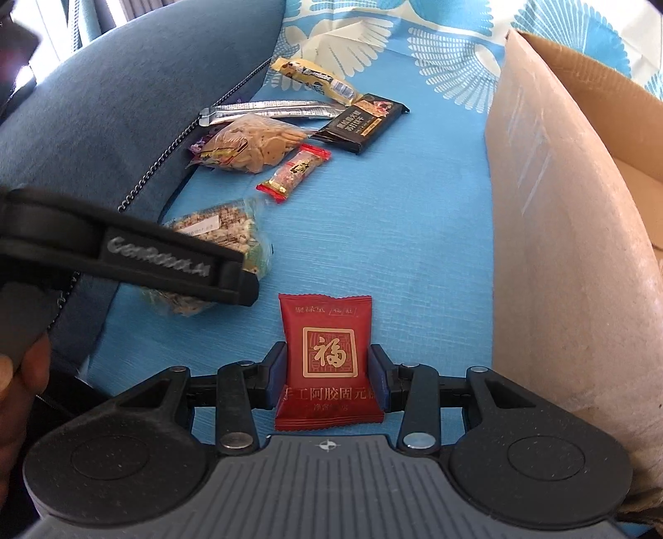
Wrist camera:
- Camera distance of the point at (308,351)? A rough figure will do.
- 5 inches
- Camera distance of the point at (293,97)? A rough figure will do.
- 13 inches
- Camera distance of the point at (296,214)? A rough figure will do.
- 9 inches
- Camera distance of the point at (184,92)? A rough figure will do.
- 9 inches
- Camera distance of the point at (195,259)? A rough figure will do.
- 4 inches
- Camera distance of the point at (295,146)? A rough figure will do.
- 11 inches
